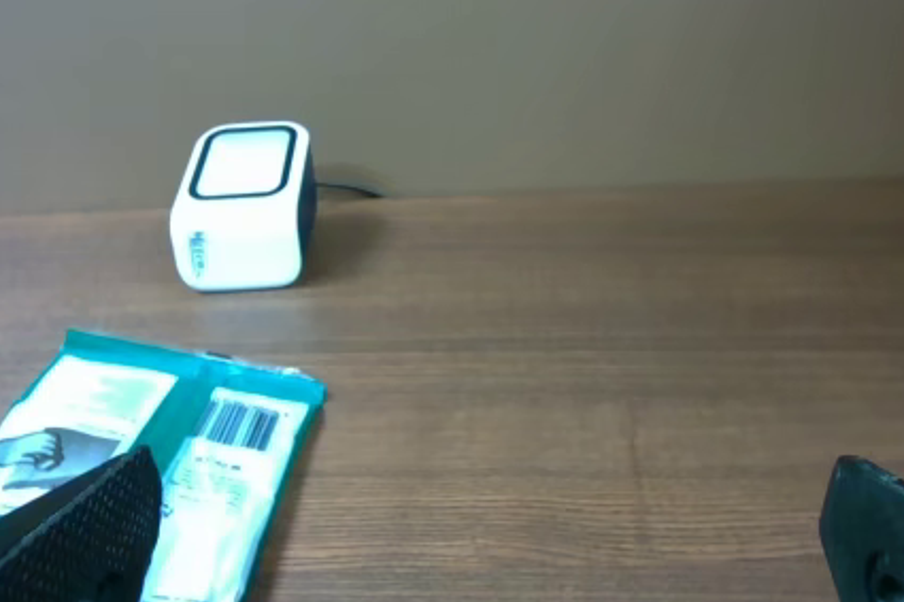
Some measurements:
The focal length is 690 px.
Which way should I jog the tool to line it up with the green packet at 222,411, left or right?
I'm going with left.
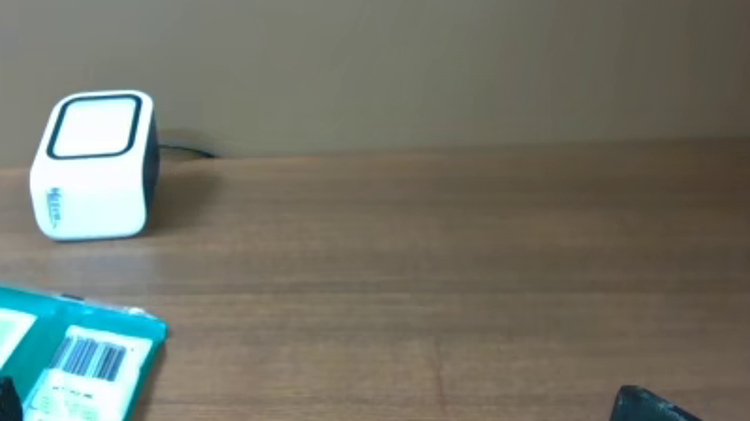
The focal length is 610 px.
Which way should I jog the tool to line it up with the green packet at 70,346, left or right?
I'm going with left.
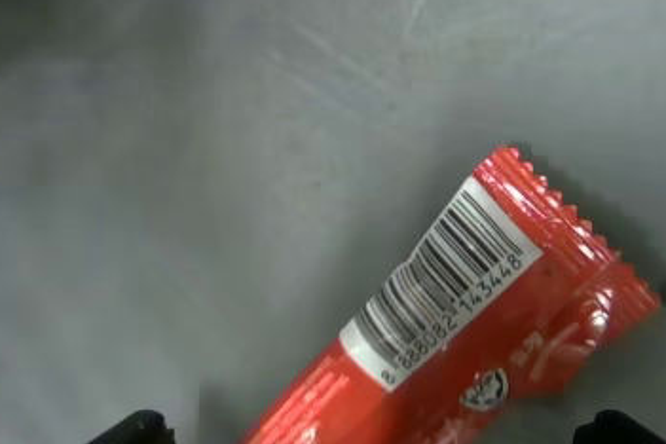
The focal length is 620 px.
Which way should I jog the tool to line it up with the small barcode at 471,255, left or right?
I'm going with right.
